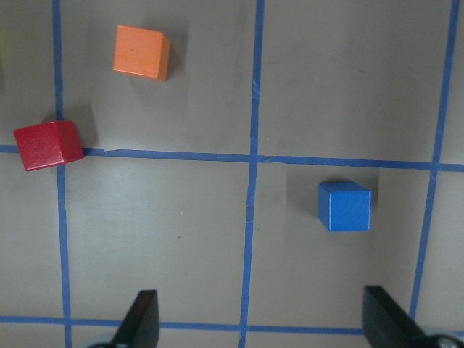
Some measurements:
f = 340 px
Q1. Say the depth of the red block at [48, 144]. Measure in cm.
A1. 37.5 centimetres

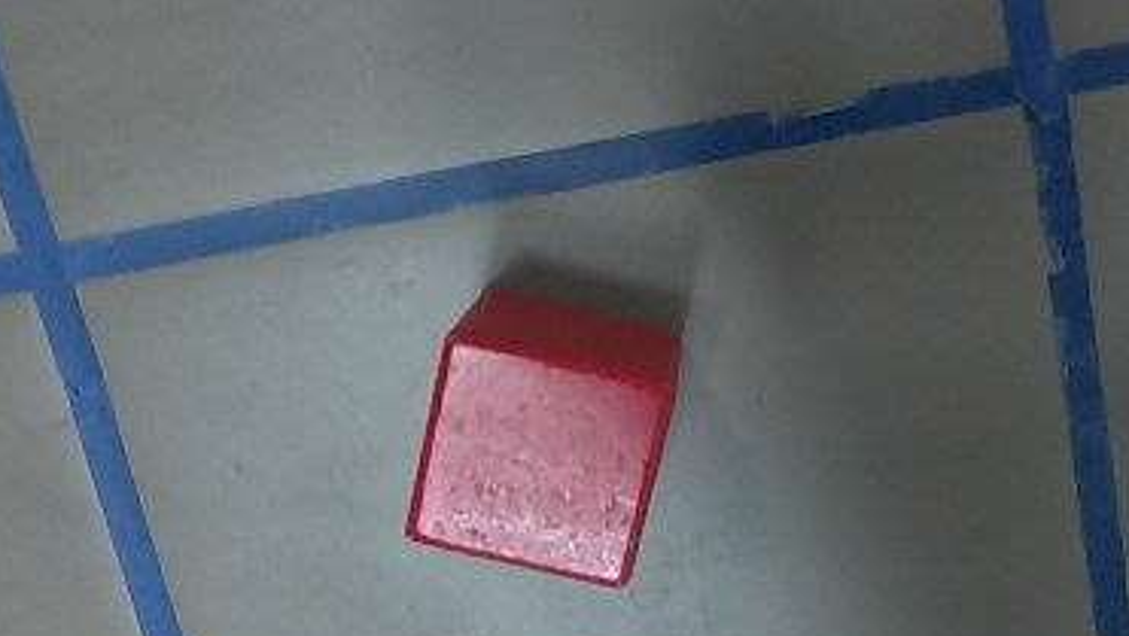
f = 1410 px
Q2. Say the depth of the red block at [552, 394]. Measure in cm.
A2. 29.2 centimetres

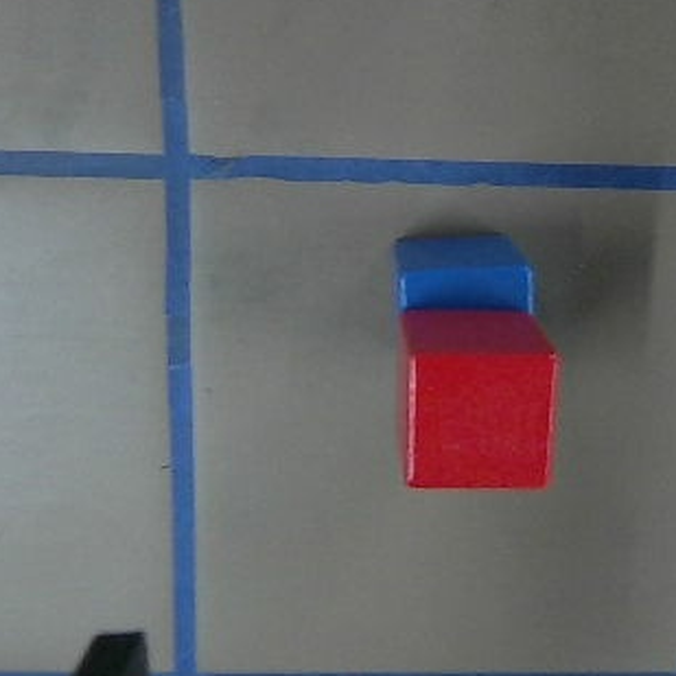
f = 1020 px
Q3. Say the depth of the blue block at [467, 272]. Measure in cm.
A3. 36.9 centimetres

